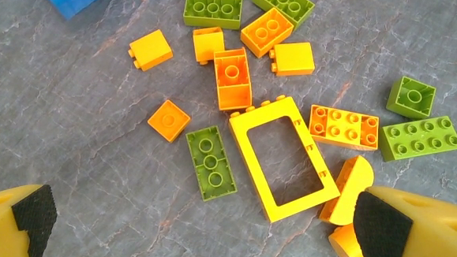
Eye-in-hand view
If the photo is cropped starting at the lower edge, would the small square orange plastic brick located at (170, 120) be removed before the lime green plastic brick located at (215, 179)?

no

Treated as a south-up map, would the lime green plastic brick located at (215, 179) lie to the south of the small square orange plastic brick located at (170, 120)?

no

